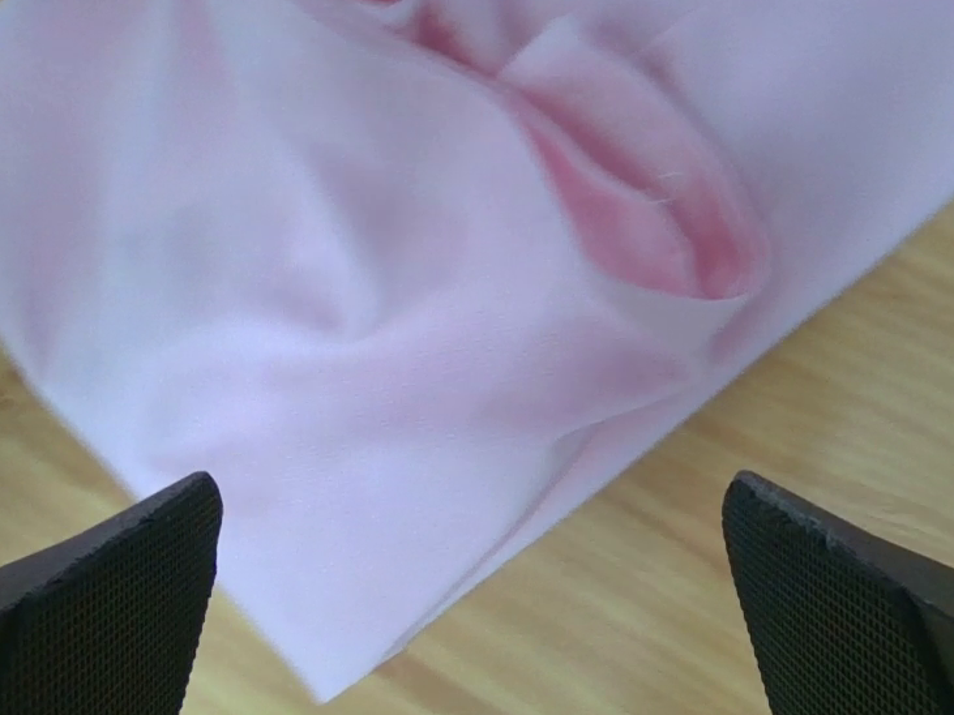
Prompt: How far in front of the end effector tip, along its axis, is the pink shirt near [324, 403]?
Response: Around 7.0 centimeters.

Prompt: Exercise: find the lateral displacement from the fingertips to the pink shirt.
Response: 4.5 centimeters left.

